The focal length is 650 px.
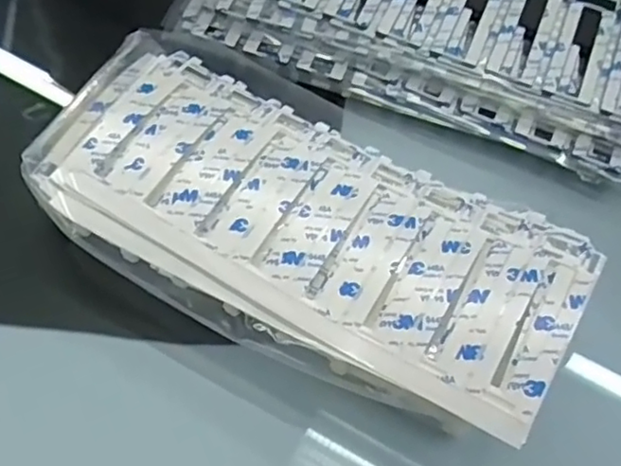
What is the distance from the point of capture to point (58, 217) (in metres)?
0.299

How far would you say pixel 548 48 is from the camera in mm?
371

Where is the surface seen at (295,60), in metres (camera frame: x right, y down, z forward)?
(-0.008, -0.099, 0.374)

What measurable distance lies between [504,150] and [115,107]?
0.212 metres

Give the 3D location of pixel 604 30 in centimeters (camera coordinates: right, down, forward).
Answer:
(17.4, -11.9, 38.0)

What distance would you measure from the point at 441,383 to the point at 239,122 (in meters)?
0.162

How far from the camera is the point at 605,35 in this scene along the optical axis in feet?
1.238

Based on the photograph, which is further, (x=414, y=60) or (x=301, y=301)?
(x=414, y=60)

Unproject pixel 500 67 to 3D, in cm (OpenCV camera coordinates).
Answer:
(10.7, -9.3, 36.3)

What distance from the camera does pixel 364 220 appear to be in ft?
0.999

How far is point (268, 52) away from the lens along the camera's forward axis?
1.232 ft

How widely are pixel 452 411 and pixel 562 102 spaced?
0.190m

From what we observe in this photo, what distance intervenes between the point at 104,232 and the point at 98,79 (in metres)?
0.087

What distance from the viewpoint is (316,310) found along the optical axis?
0.283 m

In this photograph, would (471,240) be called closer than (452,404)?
No

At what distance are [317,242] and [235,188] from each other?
0.048 meters

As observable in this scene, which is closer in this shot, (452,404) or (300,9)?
(452,404)

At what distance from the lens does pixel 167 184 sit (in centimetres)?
30.9

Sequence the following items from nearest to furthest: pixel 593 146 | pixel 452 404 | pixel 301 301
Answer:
pixel 452 404
pixel 301 301
pixel 593 146

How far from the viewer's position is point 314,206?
0.306 meters

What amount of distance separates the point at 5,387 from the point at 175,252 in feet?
0.335

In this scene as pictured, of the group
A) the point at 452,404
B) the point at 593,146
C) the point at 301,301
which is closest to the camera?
the point at 452,404

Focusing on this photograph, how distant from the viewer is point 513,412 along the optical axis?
254 mm
